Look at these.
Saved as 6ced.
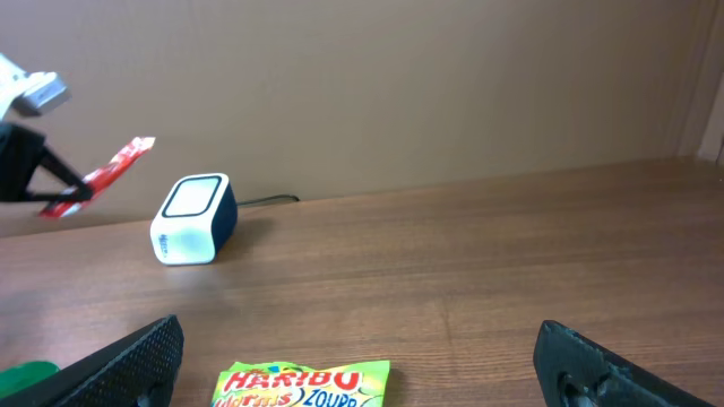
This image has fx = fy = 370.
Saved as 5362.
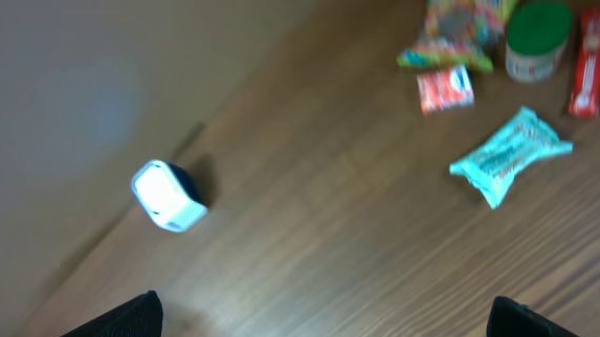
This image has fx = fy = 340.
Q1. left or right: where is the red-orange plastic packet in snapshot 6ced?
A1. Left.

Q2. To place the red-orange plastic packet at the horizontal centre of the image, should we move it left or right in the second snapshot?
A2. Left.

